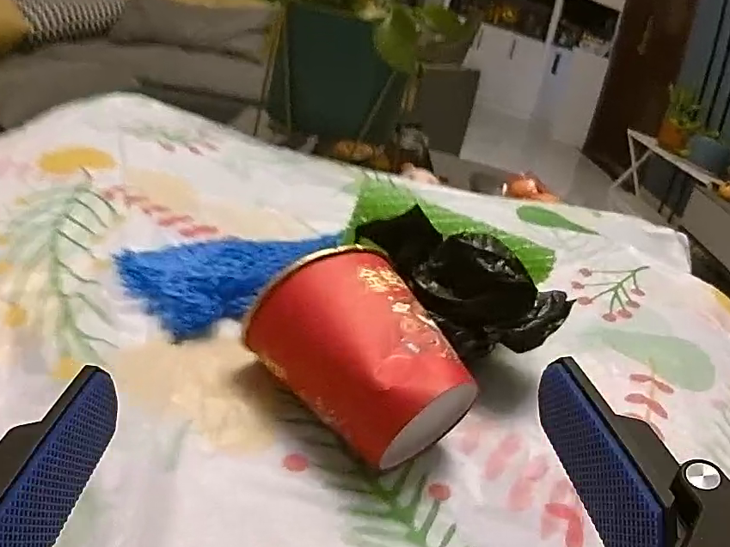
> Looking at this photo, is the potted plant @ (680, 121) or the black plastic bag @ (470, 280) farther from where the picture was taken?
potted plant
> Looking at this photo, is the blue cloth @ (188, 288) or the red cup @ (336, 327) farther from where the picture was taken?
blue cloth
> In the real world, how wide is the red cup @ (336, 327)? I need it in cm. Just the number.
6.2
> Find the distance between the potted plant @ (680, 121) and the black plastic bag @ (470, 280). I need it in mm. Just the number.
2820
